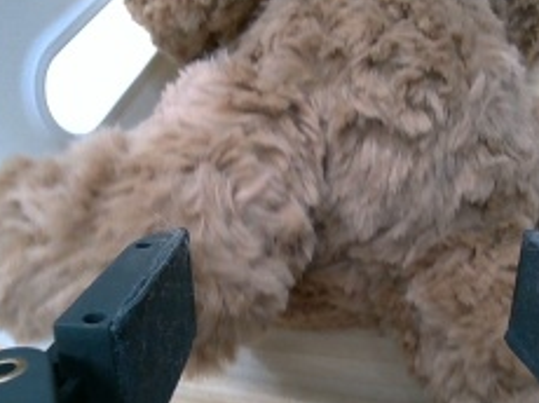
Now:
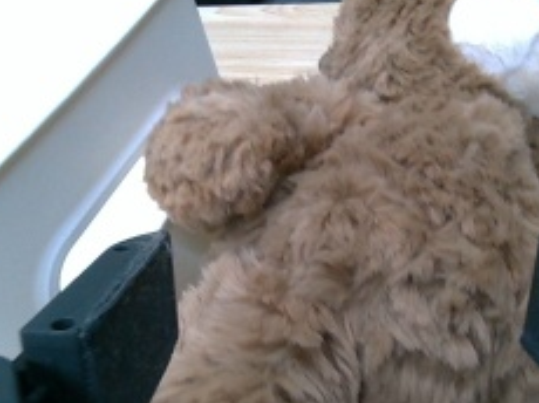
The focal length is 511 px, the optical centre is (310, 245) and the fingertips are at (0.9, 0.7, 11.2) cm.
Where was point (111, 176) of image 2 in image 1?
out of view
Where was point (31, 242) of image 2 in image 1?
[18, 32]
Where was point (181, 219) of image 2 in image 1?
[160, 28]
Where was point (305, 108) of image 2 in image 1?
out of view
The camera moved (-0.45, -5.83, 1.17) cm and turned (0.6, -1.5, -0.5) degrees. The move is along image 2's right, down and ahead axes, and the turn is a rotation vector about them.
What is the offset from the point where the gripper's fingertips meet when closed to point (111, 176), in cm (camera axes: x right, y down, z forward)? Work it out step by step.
In image 1: out of view, so can't triangulate
Depth by eye ≈ 15.5 cm
Right of the camera = (x − centre x) × depth / focal length = (111 − 310) × 15.5 / 511 = -6.0 cm
Down from the camera = (y − centre y) × depth / focal length = (176 − 245) × 15.5 / 511 = -2.1 cm
From the fingertips = (right, down, depth) − fingertips = (-6.0, -2.1, 15.5) − (0.9, 0.7, 11.2) = (-6.9, -2.8, 4.3) cm
Is that point where the fingertips would close? no
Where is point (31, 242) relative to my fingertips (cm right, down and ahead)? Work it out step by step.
In image 1: (18, 32)
Lens distortion: small
With the camera's turn undone = (18, 32) rotated by (-0.6, 1.5, 0.5) degrees = (38, 39)
Disparity in y = 39 − 242 = -203 px
Pixels from centre = 39 − 245 = -206 px
Depth = (focal length × move down − pixels from centre × move ahead) / disparity = (511 × (-5.83) − (-206) × 1.17) / (-203) = (-2979.13 − (-241.02)) / (-203) = -2738.11 / (-203) = 13.5 cm
Right of the camera = (x − centre x) × depth / focal length = (31 − 310) × 13.5 / 511 = -7.4 cm
Down from the camera = (y − centre y) × depth / focal length = (242 − 245) × 13.5 / 511 = -0.1 cm
From the fingertips = (right, down, depth) − fingertips = (-7.4, -0.1, 13.5) − (0.9, 0.7, 11.2) = (-8.3, -0.8, 2.3) cm
Is that point where the fingertips would close? no
